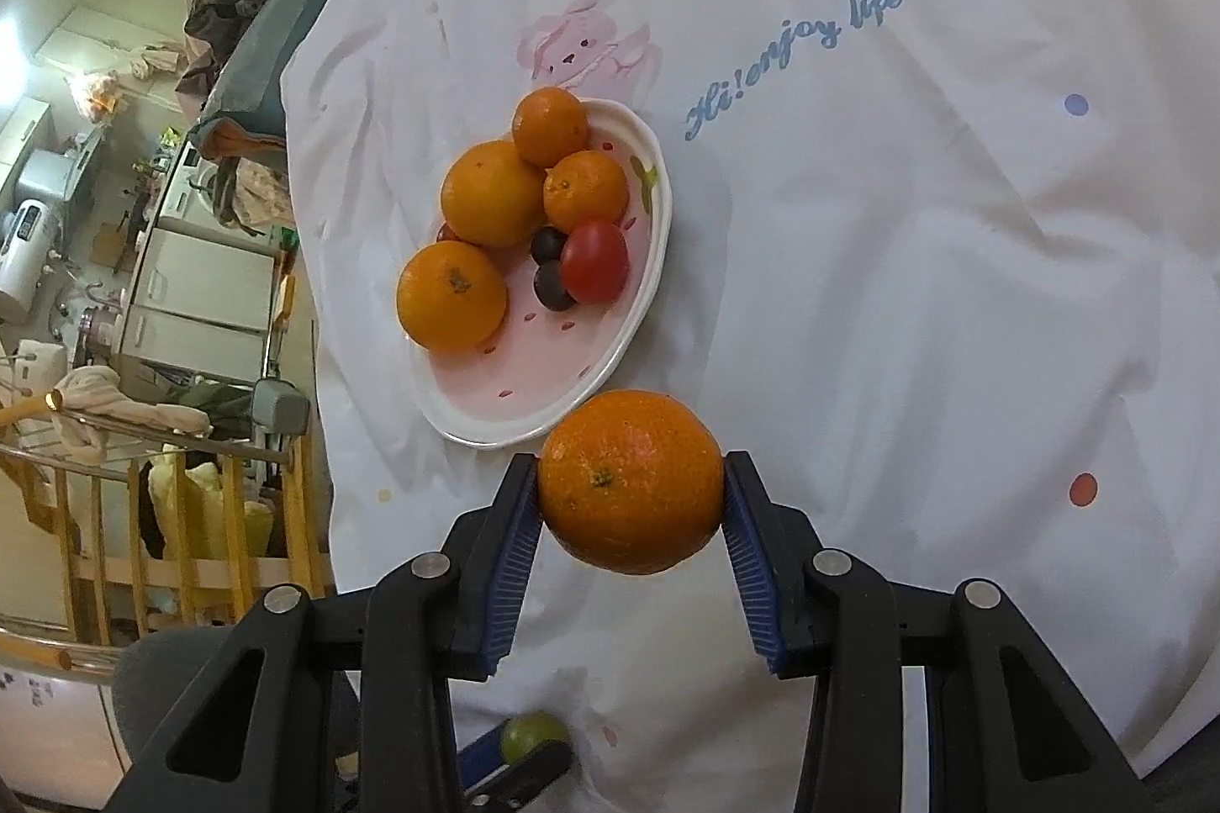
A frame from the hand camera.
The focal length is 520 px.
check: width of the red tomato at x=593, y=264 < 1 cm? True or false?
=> False.
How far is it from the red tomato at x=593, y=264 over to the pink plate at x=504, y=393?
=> 9.1 cm.
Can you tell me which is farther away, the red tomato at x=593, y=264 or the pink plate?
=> The pink plate.
